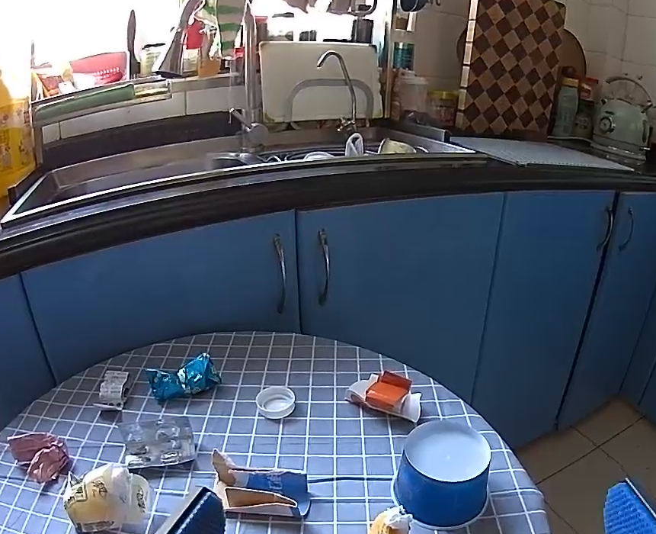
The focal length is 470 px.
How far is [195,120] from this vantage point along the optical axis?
3.279ft

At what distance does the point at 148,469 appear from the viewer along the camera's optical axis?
38.4cm

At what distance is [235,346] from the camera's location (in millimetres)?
568

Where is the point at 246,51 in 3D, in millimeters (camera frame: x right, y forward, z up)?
(-182, 893, 447)

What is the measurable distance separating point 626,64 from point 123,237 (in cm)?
165.0

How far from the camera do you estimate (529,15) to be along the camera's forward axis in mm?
1029

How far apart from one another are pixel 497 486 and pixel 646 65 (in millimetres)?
1583

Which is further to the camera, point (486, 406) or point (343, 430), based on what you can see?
point (486, 406)

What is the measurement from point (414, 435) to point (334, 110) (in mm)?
852

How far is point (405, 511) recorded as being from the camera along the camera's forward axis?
33.5cm

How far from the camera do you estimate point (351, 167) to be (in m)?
0.66

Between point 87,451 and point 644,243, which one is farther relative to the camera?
point 644,243

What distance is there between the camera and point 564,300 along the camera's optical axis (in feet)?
3.06

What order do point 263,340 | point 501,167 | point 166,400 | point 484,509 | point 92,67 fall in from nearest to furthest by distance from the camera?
point 484,509
point 166,400
point 263,340
point 501,167
point 92,67

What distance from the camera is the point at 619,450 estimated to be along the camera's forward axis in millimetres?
1077

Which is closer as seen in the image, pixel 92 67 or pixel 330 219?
pixel 330 219

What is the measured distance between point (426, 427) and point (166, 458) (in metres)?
0.24

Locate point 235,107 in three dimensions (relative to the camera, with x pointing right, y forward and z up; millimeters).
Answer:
(-222, 1029, 370)

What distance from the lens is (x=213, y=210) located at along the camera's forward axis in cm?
57.0

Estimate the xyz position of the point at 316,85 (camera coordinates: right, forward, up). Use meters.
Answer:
(-0.038, 1.004, 0.409)

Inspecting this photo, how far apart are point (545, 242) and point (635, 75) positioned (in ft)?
3.34

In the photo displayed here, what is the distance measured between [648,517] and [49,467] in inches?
18.62

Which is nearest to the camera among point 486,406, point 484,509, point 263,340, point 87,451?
point 484,509
